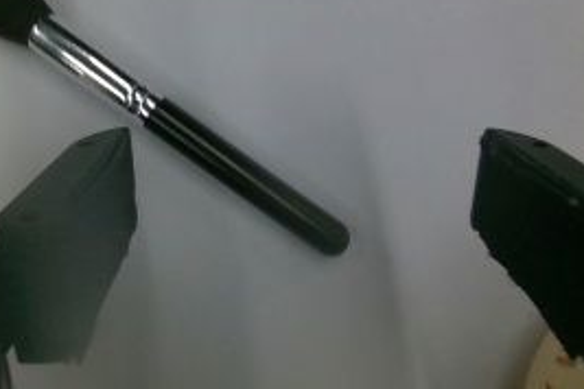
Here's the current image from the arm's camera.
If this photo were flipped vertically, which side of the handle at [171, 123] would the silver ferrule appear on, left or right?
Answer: left
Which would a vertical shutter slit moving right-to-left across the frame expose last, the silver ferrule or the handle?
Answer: the silver ferrule
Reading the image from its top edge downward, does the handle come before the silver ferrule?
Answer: no
